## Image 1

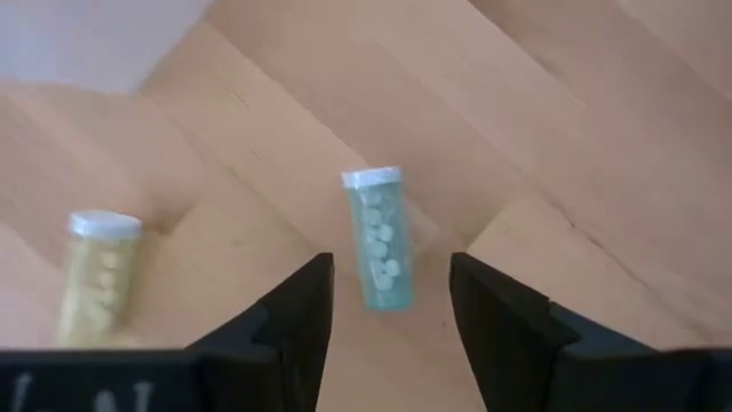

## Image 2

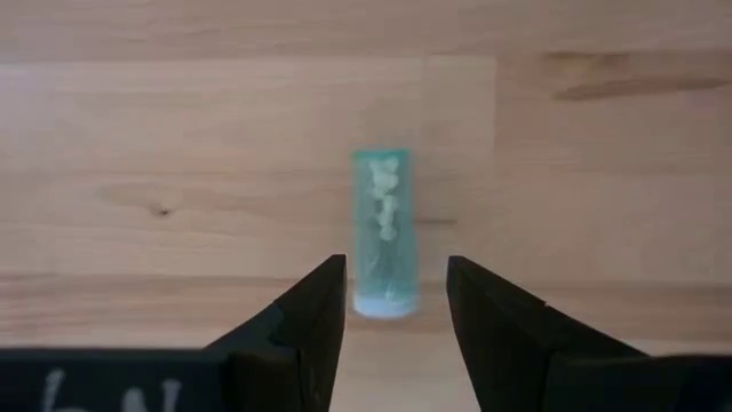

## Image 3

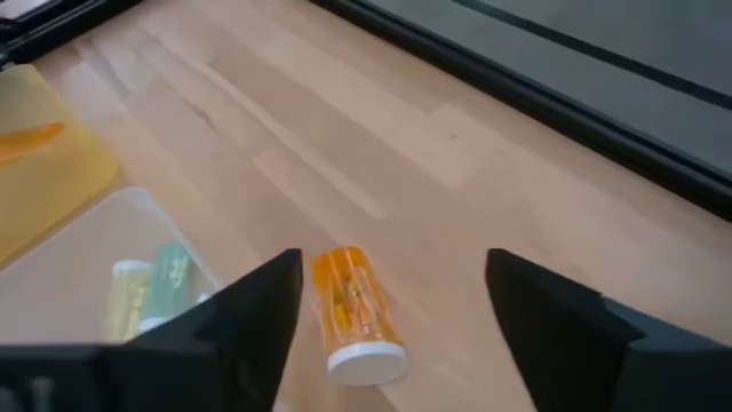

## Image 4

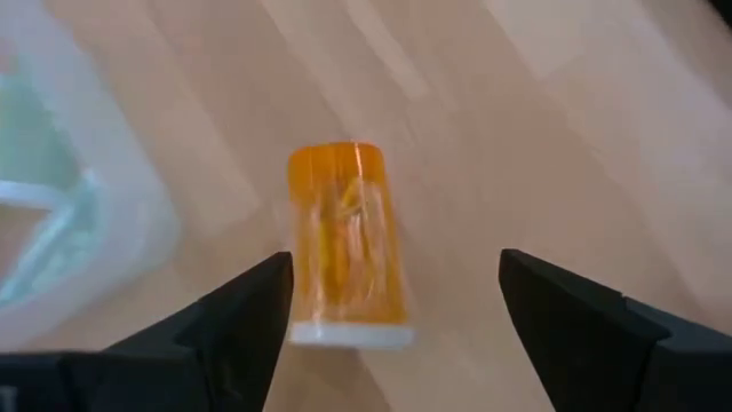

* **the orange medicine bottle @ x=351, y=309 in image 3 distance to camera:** 8 inches
